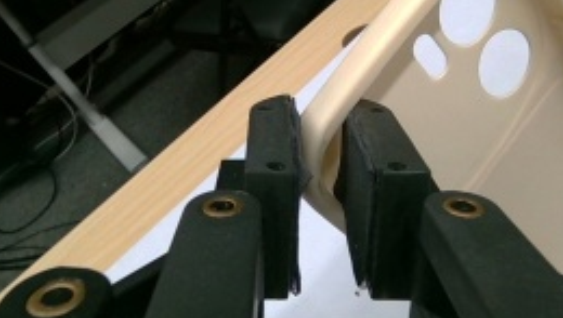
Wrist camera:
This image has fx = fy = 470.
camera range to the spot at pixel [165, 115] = 1577 millimetres
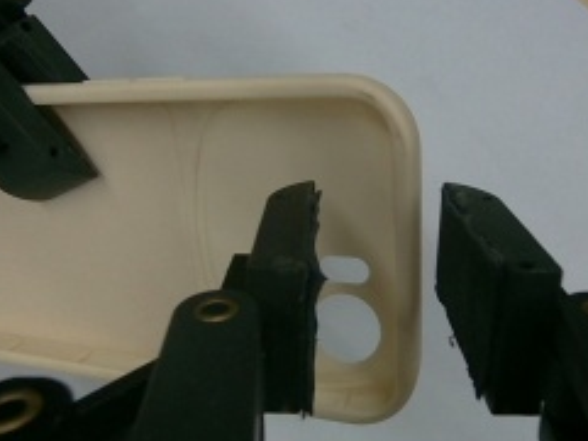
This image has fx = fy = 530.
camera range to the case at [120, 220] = 148 millimetres
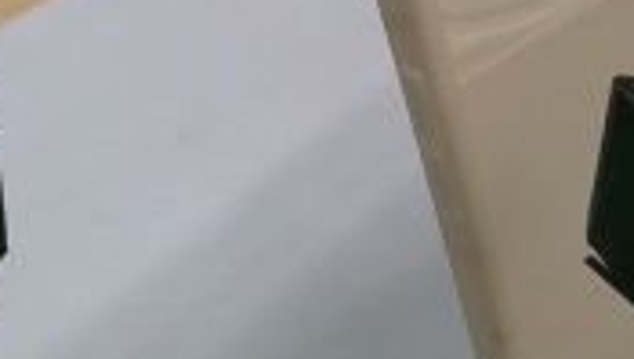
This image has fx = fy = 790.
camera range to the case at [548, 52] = 141 millimetres
